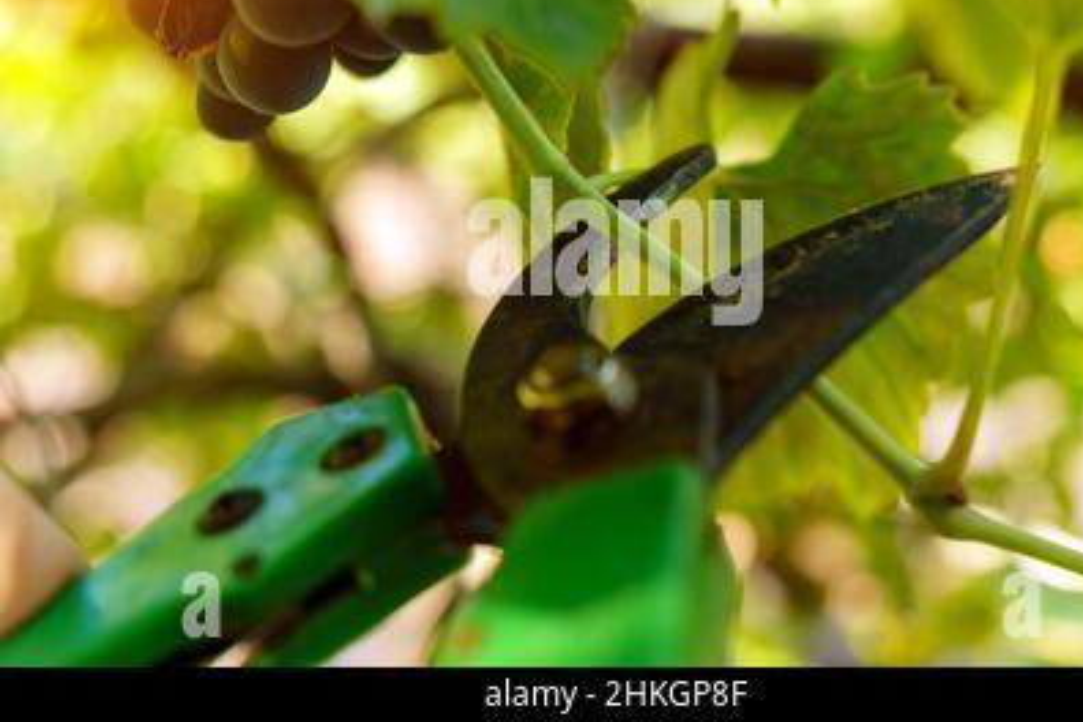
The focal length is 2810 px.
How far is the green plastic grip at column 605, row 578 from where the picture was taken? 11.2 inches
